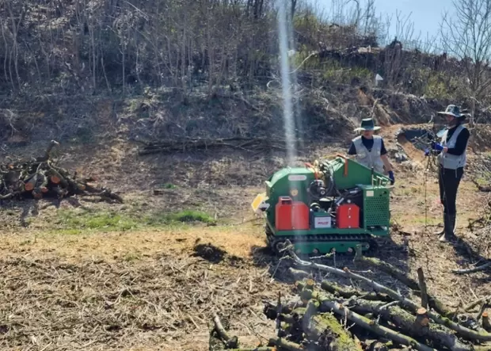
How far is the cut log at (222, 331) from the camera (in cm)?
450.4
